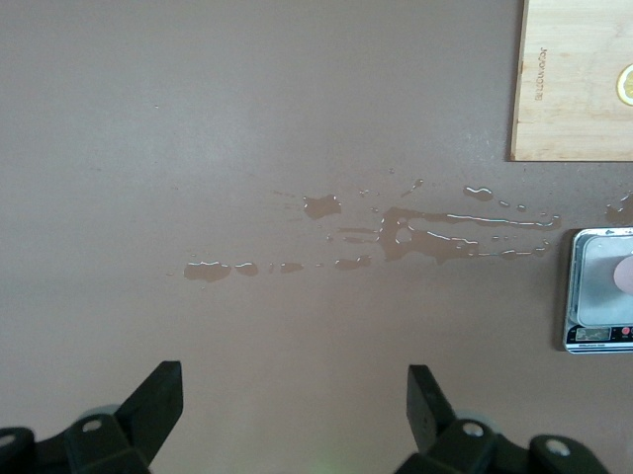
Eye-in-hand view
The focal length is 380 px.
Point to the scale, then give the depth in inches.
(599, 301), 22.7 inches

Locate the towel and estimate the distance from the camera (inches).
The camera can't see the towel from here.

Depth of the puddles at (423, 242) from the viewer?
23.5 inches

